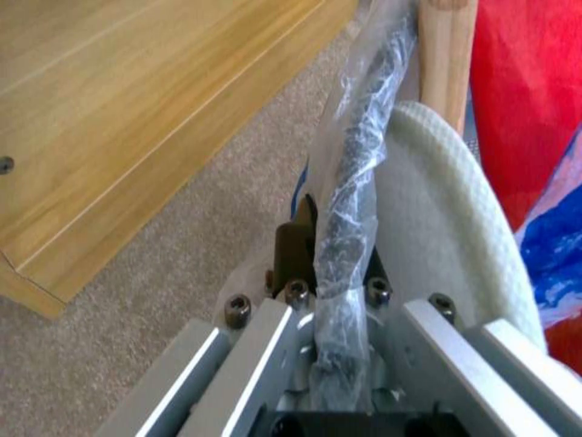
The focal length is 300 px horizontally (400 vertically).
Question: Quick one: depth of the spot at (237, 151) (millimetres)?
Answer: Looks like 414 mm.

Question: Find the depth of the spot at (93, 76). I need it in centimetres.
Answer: Its depth is about 29.4 cm.

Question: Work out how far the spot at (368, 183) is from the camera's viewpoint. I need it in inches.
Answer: It's roughly 4.4 in from the lens.

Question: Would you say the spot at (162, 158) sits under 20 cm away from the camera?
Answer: no

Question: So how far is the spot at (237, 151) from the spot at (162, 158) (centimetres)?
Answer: Looks like 12.5 cm.

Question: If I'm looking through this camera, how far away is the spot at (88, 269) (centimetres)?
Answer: Roughly 30.4 cm from the viewpoint.

